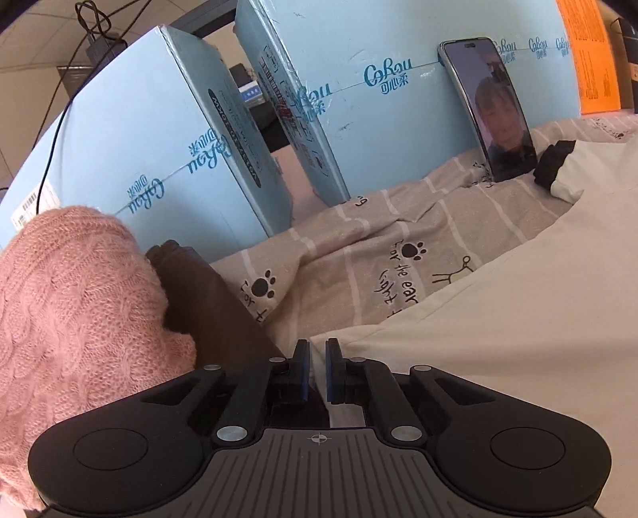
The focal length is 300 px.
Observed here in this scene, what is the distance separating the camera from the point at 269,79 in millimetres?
280

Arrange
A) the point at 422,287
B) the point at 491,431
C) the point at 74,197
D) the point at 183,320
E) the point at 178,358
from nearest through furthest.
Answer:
1. the point at 491,431
2. the point at 178,358
3. the point at 183,320
4. the point at 422,287
5. the point at 74,197

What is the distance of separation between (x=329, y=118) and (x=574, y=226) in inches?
8.65

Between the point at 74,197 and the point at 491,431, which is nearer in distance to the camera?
the point at 491,431

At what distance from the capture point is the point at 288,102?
26.3 centimetres

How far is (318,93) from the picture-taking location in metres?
0.221

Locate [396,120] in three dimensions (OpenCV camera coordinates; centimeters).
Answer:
(7.1, -14.6, 24.8)

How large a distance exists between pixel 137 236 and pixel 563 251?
1.291 feet

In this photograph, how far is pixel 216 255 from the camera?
30.4cm

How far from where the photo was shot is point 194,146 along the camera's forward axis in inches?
9.37

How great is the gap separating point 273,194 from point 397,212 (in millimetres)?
160

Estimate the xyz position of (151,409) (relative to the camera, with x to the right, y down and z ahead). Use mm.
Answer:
(-44, 35, 63)

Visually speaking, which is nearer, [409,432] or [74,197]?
[409,432]

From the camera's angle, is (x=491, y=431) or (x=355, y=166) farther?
(x=355, y=166)

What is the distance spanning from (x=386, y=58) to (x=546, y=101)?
26.5 cm

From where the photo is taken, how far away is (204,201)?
271mm

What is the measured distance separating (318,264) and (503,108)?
0.254 meters

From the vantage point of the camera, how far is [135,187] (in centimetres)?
25.5

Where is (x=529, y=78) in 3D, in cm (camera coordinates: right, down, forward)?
(27.2, -25.5, 25.0)

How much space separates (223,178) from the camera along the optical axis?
0.851 feet

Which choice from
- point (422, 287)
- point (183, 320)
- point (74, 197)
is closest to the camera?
point (183, 320)

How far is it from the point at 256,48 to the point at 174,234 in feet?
0.727

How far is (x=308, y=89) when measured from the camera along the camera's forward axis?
0.217 meters
